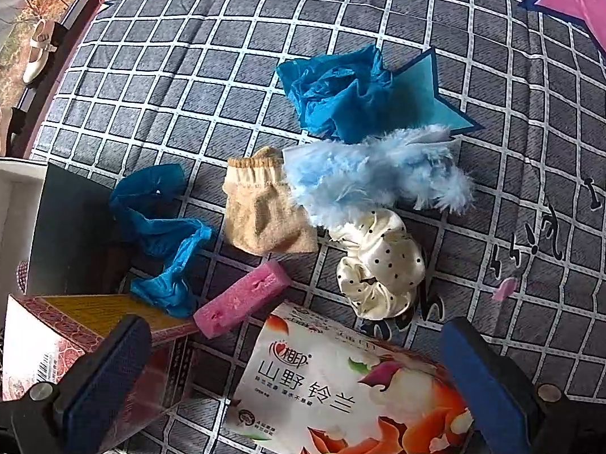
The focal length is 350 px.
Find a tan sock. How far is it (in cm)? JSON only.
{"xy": [265, 209], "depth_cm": 25.5}
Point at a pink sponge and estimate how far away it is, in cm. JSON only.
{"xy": [242, 298], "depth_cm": 23.2}
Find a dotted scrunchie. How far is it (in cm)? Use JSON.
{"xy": [378, 264], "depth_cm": 20.9}
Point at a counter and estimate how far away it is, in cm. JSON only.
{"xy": [545, 147], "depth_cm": 24.8}
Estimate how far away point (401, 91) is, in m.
0.284
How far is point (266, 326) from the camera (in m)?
0.209
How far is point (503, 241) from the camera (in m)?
0.245
